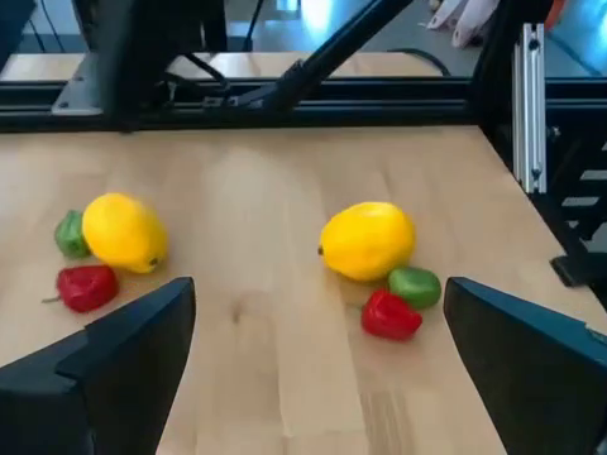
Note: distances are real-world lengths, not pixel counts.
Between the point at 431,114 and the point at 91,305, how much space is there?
1.241 ft

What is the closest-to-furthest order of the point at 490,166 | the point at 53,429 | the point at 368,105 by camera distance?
1. the point at 53,429
2. the point at 490,166
3. the point at 368,105

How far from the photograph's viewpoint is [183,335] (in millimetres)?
94

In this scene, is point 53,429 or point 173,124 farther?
point 173,124

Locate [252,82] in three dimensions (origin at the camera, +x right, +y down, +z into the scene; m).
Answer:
(-0.057, -0.161, 0.455)

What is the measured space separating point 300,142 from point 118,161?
0.180 m

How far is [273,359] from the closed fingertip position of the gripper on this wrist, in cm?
15.8

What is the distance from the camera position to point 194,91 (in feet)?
1.412

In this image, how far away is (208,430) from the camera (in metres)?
0.221

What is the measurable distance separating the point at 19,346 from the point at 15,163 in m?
0.207

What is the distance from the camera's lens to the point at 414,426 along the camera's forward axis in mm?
230

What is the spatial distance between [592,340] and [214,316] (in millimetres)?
231

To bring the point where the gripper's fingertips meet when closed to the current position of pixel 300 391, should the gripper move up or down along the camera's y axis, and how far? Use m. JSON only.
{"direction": "down", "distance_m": 0.076}

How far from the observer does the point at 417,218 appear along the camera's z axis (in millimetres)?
351

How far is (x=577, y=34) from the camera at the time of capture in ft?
8.008

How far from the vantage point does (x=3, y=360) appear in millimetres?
241

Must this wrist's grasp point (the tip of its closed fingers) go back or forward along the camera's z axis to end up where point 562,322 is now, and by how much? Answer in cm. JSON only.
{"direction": "back", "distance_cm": 3.0}

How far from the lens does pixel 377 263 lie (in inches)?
10.78

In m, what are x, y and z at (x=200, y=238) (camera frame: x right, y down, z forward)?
(-0.082, 0.009, 0.321)

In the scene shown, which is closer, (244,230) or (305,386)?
(305,386)

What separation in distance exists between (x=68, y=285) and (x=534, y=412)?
0.870ft

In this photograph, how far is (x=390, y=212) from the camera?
281 mm

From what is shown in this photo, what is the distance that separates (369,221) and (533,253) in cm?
14.8

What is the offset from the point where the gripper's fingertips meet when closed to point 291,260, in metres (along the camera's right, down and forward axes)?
(-0.014, 0.005, 0.200)

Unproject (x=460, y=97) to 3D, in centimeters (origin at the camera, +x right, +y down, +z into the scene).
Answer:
(17.6, -14.5, 46.8)

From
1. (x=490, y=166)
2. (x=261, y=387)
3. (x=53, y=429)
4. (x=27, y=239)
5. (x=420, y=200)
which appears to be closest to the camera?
(x=53, y=429)

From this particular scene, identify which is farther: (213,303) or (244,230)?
(244,230)
